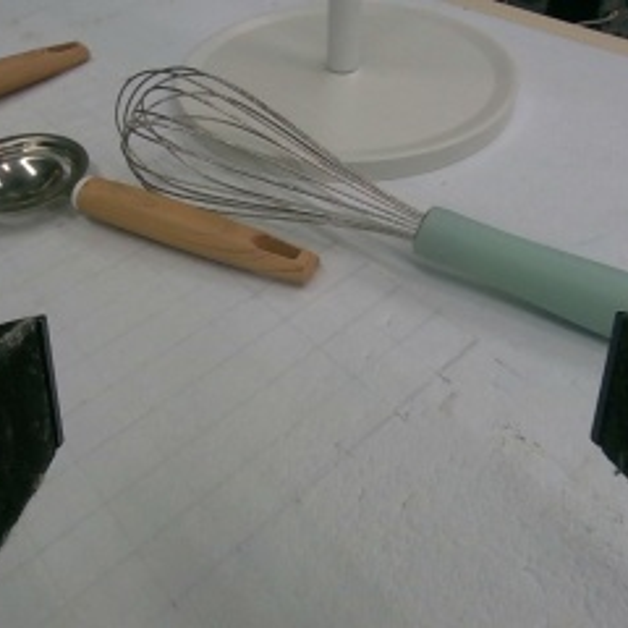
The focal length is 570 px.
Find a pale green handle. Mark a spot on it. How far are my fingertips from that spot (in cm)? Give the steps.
Where the fingertips would meet: at (309, 345), depth ≈ 11.2 cm
Pale green handle: at (566, 283), depth ≈ 21.1 cm
Forward = object depth - fingertip depth = 21.1 - 11.2 = 9.9 cm
Right of the fingertips ≈ 10.3 cm
Down from the fingertips ≈ -1.7 cm
Total distance = sqrt(forward^2 + right^2 + down^2) = sqrt(9.9^2 + 10.3^2 + (-1.7)^2) = 14.4 cm
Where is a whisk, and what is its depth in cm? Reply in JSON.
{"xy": [215, 150], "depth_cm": 31.4}
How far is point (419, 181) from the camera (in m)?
0.288
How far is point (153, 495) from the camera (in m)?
0.185
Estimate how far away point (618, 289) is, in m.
0.205
